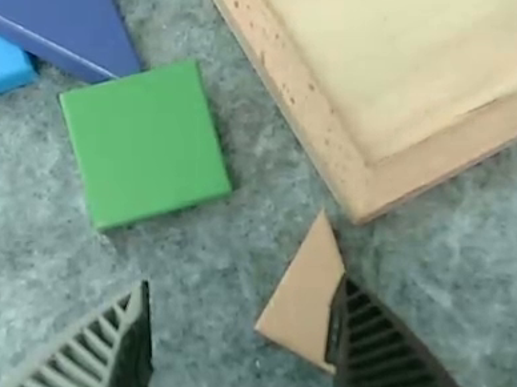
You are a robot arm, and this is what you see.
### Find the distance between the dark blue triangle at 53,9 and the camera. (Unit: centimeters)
roughly 14.5 cm

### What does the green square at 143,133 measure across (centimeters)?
roughly 3.0 cm

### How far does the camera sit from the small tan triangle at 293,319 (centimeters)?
roughly 13.1 cm

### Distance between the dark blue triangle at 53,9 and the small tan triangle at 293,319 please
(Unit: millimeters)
roughly 92 mm

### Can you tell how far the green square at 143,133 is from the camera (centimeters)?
roughly 13.1 cm

